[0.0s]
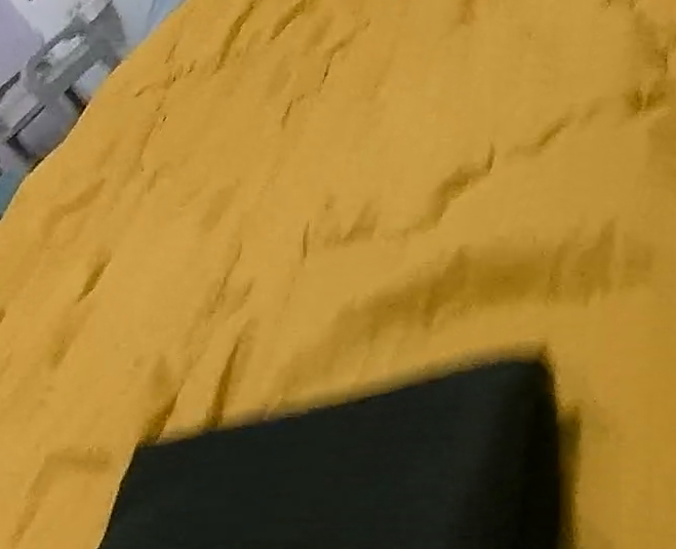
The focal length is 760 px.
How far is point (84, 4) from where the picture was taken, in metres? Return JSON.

{"result_m": 2.07}

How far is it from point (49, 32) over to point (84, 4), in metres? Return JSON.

{"result_m": 0.19}

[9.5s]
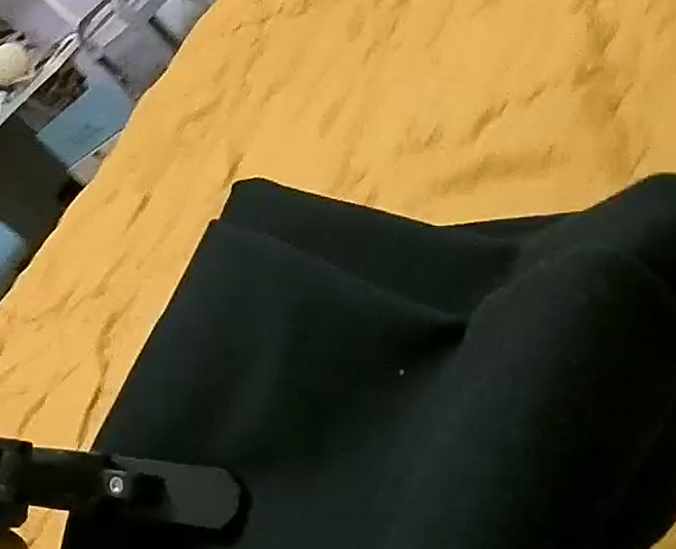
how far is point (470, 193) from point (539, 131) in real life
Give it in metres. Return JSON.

{"result_m": 0.09}

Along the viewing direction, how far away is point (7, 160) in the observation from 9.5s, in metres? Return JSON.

{"result_m": 2.83}

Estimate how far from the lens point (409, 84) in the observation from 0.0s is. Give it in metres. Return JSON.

{"result_m": 0.60}

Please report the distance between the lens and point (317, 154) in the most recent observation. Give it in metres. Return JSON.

{"result_m": 1.04}

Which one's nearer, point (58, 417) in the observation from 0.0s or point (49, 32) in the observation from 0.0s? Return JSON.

{"result": "point (58, 417) in the observation from 0.0s"}

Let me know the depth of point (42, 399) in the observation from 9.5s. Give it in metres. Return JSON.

{"result_m": 1.08}

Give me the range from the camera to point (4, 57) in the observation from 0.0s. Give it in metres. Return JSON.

{"result_m": 2.17}

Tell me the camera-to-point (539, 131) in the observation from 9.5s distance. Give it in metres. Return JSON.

{"result_m": 0.73}

